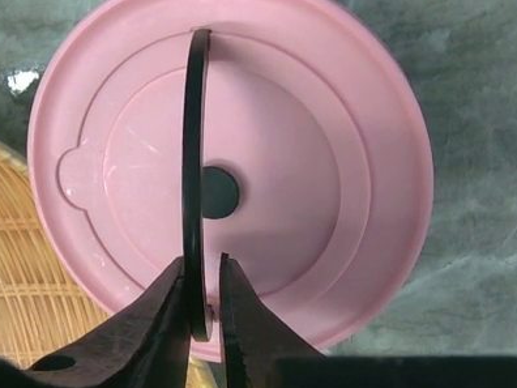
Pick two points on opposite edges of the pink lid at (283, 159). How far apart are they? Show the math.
Physical span: about 11.7 cm
Endpoints: (32, 114), (433, 186)
Span in pixels = sqrt((433 - 32)^2 + (186 - 114)^2) = 407 px
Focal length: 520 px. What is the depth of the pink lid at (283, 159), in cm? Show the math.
Distance = focal length * physical span / span in pixels = 520 * 11.7 / 407 = 14.9 cm
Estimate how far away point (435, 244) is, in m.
0.218
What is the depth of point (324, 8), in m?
0.126
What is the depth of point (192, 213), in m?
0.114
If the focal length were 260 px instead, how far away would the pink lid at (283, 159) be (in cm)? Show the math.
Distance = focal length * physical span / span in pixels = 260 * 11.7 / 407 = 7.5 cm
